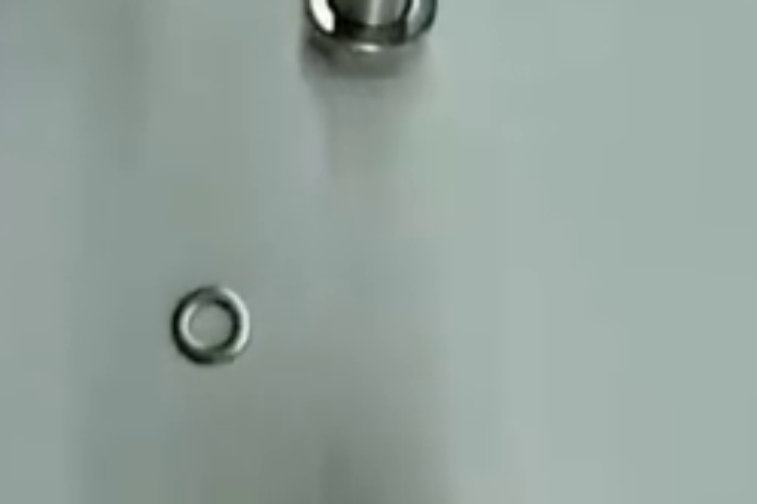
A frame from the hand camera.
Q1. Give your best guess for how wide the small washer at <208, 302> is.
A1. 19 mm

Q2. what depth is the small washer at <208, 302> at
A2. 158 mm

